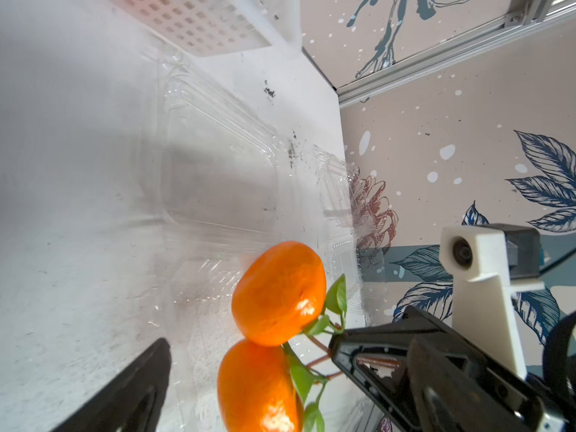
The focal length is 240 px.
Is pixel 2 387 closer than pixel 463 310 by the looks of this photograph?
Yes

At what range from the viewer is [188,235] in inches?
8.74

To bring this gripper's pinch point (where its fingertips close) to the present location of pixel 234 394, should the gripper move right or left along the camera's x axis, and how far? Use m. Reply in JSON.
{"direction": "left", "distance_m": 0.030}

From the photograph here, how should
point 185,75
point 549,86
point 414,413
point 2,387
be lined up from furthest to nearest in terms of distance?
point 549,86 → point 185,75 → point 414,413 → point 2,387

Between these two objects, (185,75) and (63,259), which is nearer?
(63,259)

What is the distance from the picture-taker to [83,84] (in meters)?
0.17

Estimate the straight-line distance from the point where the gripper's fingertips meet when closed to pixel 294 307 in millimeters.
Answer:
42

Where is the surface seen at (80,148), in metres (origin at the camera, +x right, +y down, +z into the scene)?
(-0.138, -0.042, 0.160)

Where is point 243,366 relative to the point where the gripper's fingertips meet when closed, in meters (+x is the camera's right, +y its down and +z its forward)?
(-0.026, 0.032, 0.045)

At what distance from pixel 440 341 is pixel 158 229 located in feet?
0.72

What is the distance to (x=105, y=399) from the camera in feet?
0.22

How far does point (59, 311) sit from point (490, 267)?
0.26 metres

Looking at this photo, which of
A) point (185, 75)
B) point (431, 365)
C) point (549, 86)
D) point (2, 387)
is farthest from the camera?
point (549, 86)

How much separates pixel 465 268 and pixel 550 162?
1.690 ft

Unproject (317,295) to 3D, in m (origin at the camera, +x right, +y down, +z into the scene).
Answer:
(0.018, 0.044, 0.147)

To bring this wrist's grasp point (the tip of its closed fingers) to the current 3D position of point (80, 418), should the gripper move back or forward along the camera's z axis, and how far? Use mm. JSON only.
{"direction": "back", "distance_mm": 35}

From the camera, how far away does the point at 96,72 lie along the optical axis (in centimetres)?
17.3

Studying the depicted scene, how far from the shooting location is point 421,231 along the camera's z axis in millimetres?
597

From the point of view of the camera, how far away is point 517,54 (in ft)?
1.68

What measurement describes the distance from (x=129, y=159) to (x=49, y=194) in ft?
0.18

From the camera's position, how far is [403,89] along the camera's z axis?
63.9 centimetres

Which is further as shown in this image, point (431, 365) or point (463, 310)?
point (463, 310)

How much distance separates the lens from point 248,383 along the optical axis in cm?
13.5

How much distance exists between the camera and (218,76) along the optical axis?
27.8 cm

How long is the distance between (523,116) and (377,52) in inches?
13.19

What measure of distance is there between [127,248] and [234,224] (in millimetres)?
112

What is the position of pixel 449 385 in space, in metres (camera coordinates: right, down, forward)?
(0.048, 0.047, 0.073)
